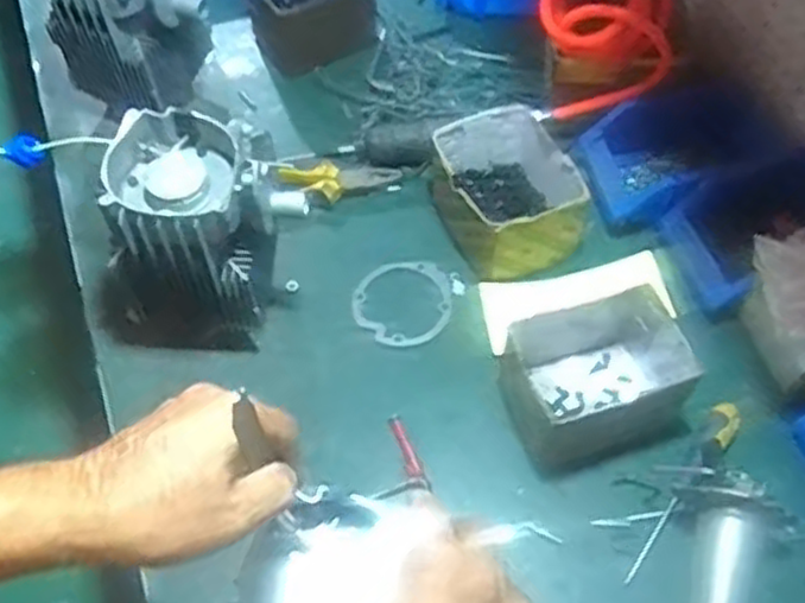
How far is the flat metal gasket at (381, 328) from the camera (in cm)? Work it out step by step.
Edge pixels: (350, 304), (453, 304)
Real size ~ 10.4 cm
Size in the image = 453 - 350 = 103 px
Focal length ~ 860 px
Distance = focal length * real size / size in the image = 860 * 10.4 / 103 = 86.8 cm
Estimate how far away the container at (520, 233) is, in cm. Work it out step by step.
Edge pixels: (470, 115), (546, 268)
Real size ~ 17.7 cm
Size in the image = sqrt((546 - 470)**2 + (268 - 115)**2) = 171 px
Distance = focal length * real size / size in the image = 860 * 17.7 / 171 = 89.0 cm
